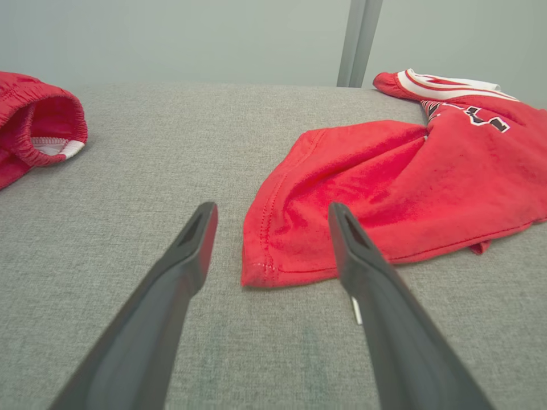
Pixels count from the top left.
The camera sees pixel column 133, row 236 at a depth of 18.5cm.
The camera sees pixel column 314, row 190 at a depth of 20.6cm.
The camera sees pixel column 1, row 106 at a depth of 18.7cm.
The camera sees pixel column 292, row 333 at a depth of 15.1cm.
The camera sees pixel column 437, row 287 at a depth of 17.0cm.
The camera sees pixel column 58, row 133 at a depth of 24.2cm.
